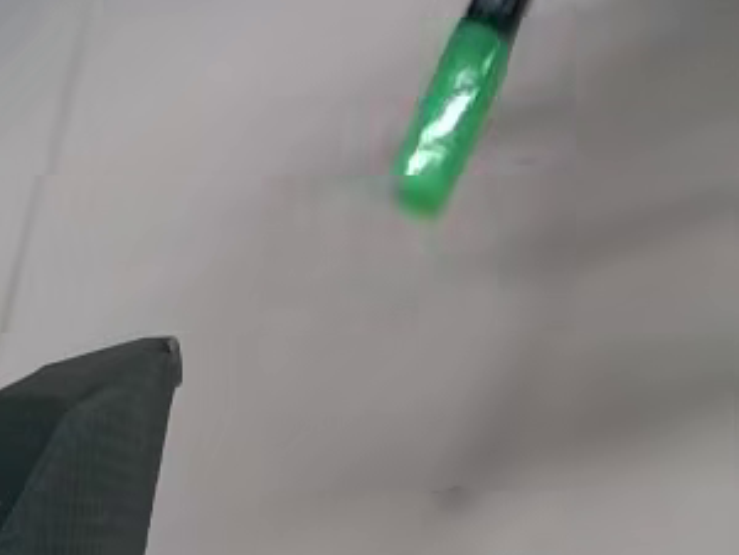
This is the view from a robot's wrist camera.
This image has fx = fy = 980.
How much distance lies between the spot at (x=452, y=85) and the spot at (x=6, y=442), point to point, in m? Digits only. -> 0.103
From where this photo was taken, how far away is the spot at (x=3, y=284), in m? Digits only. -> 0.328
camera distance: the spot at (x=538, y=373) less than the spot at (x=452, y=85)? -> Nope
